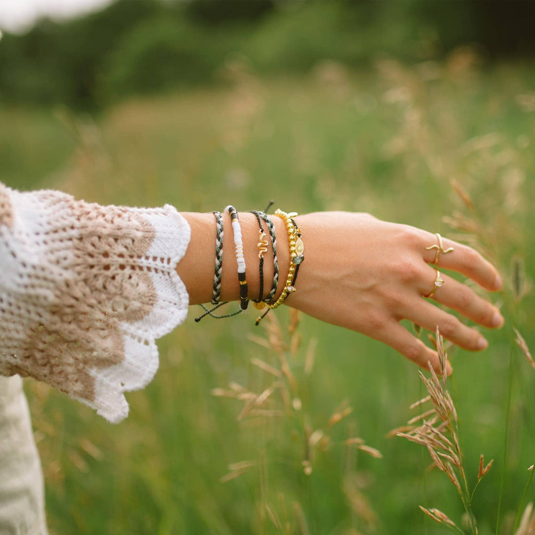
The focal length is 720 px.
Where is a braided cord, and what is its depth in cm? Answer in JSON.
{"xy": [218, 257], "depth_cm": 40.5}
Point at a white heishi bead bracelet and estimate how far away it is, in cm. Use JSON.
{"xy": [238, 257], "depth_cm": 40.8}
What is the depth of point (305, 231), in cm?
43.3
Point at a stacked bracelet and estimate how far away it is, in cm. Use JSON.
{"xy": [293, 259], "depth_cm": 41.4}
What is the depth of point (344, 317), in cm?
42.6
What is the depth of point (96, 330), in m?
0.382
